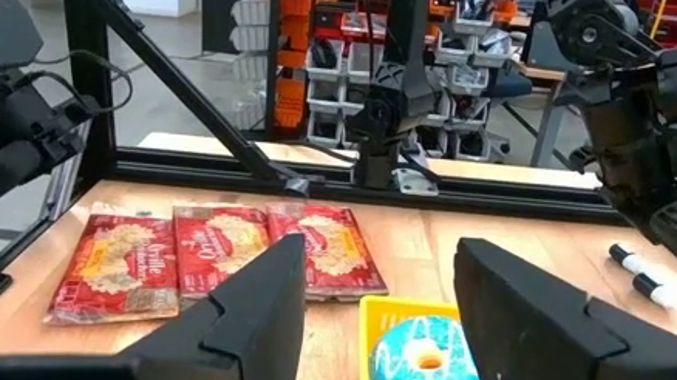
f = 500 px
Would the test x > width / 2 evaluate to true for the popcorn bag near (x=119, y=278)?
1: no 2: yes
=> 1
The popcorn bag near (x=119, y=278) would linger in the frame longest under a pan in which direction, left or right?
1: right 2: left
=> 2
